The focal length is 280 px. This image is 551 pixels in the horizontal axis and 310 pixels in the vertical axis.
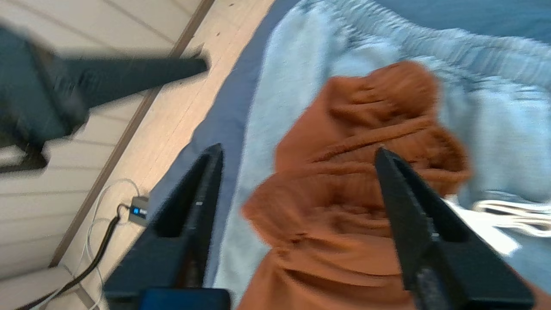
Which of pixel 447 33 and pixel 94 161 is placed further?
pixel 94 161

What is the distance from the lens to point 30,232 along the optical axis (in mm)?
1192

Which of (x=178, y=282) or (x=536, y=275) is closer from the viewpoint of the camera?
(x=178, y=282)

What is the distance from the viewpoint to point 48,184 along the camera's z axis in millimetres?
1134

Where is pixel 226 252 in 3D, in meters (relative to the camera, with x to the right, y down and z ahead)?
(-0.059, 0.112, 0.321)

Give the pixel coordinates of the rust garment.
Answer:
[344, 172]

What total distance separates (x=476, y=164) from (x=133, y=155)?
1376mm

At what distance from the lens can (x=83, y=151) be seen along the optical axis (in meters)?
1.164

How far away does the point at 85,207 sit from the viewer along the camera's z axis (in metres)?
1.340

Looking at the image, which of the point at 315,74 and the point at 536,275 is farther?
the point at 315,74

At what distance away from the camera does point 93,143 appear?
3.870 feet

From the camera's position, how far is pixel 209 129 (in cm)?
36.9

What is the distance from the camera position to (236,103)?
13.42 inches

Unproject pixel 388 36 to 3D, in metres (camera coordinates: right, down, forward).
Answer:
(0.100, -0.107, 0.247)

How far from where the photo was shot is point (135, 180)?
1283 millimetres

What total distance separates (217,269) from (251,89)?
0.218m

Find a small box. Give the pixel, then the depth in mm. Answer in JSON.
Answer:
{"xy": [138, 210], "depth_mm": 1243}

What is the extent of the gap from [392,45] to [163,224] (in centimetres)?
24.3

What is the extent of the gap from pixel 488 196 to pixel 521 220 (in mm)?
24
